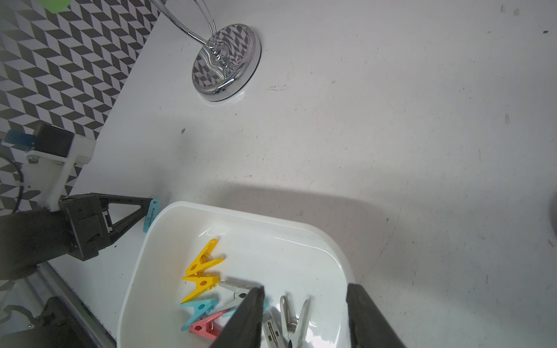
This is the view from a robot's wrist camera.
- How far off is the surface at [364, 20] from the surface at [269, 230]?
1) 21 cm 2) 14 cm 3) 31 cm 4) 9 cm
- 3) 31 cm
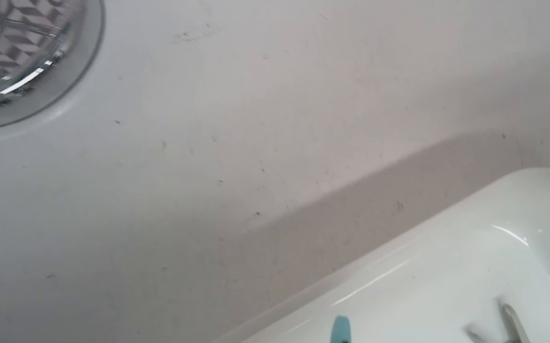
- How far off is the surface at [387, 183] from the surface at [307, 229]?
1) 3 cm 2) 6 cm 3) 5 cm
- 2) 6 cm
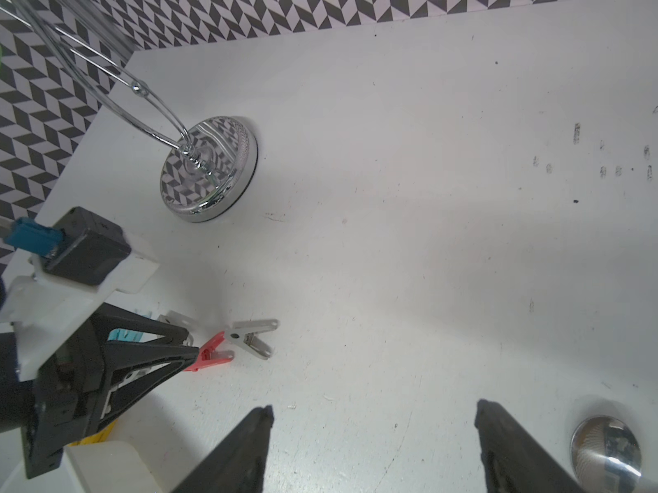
- How far off is the red clothespin at pixel [210, 355] from the surface at [647, 193]?
1) 25 cm 2) 69 cm 3) 42 cm 4) 116 cm
- 3) 42 cm
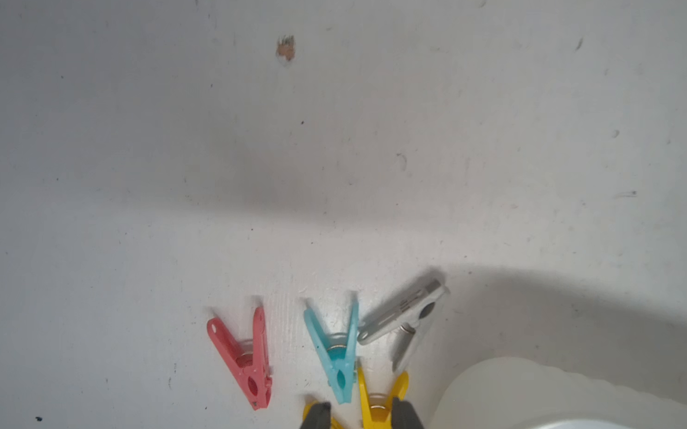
- How far off is the red clothespin at pixel [242, 358] from the surface at [346, 68]?
1) 16 cm 2) 7 cm 3) 11 cm
- 1) 16 cm
